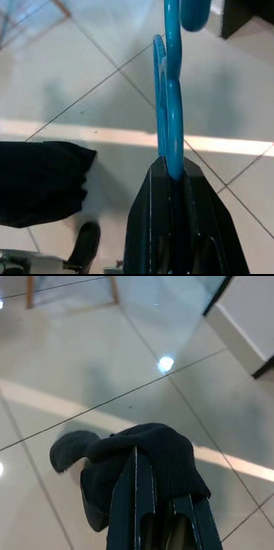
Is distance camera to the hook at 189,14 smaller than 5.8 inches?
A: Yes
B: No
A
Is pixel 71,200 at a shallower depth than pixel 185,202?
A: Yes
B: No
B
depth from camera for pixel 11,222
A: 13.7 inches
B: 8.2 inches
C: 22.9 inches
D: 38.2 inches
C
Depth comparison between pixel 174,168 and pixel 94,30: which is farther?
A: pixel 174,168
B: pixel 94,30
B
Which is farther away in this picture, pixel 60,127 or pixel 127,264?
A: pixel 60,127
B: pixel 127,264
A
Measure the straight-line distance from the hook at 189,14 to pixel 71,200.
A: 61.0 inches
B: 29.4 inches
B
